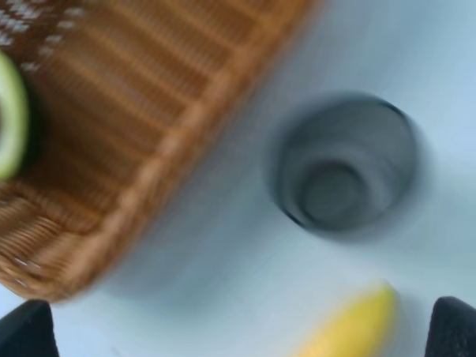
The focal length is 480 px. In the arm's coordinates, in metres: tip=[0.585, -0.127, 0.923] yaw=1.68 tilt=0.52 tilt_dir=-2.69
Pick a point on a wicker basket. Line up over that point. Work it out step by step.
Wicker basket: at (138, 79)
Spot straight below the gripper: (276, 263)
Gap right in the image ~ -0.095 m
Gap up in the image ~ 0.130 m
Image right, in the arm's axes = (cos(yaw), sin(yaw)) = (cos(1.68), sin(1.68)) = (-0.109, 0.994)
Image up, in the arm's axes = (-sin(yaw), cos(yaw)) = (-0.994, -0.109)
Move = gap right * image right + gap up * image up = -0.095 * (-0.109, 0.994) + 0.130 * (-0.994, -0.109) = (-0.119, -0.109) m
Target = tip + move = (0.585, -0.127) + (-0.119, -0.109) = (0.466, -0.236) m
Length of the move = sqrt((-0.119)**2 + (-0.109)**2) = 0.161 m
Lined up to begin with (within 0.02 m)? 0.161 >= 0.02, so no
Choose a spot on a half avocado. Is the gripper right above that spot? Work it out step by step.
Half avocado: at (5, 124)
Spot straight below the gripper: (276, 263)
Gap right in the image ~ -0.174 m
Gap up in the image ~ 0.092 m
Image right, in the arm's axes = (cos(yaw), sin(yaw)) = (cos(1.68), sin(1.68)) = (-0.109, 0.994)
Image up, in the arm's axes = (-sin(yaw), cos(yaw)) = (-0.994, -0.109)
Move = gap right * image right + gap up * image up = -0.174 * (-0.109, 0.994) + 0.092 * (-0.994, -0.109) = (-0.072, -0.183) m
Target = tip + move = (0.585, -0.127) + (-0.072, -0.183) = (0.513, -0.310) m
Length of the move = sqrt((-0.072)**2 + (-0.183)**2) = 0.197 m
Lined up (within 0.02 m)? 0.197 >= 0.02, so no
